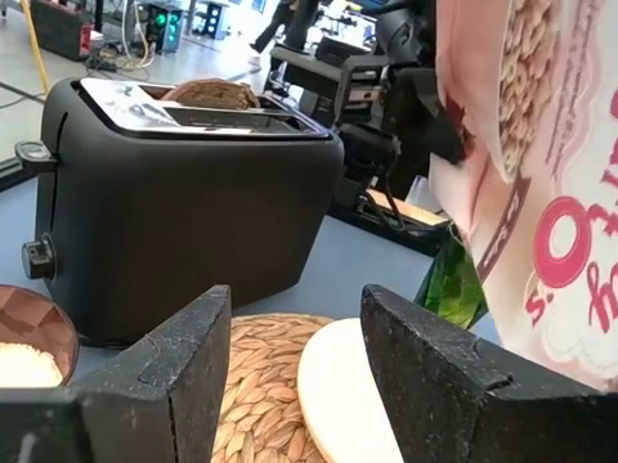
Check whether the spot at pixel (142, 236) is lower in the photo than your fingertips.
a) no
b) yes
a

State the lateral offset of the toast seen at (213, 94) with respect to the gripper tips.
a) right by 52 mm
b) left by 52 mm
b

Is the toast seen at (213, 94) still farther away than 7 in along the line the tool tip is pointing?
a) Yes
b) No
a

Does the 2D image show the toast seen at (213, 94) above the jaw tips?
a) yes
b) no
a

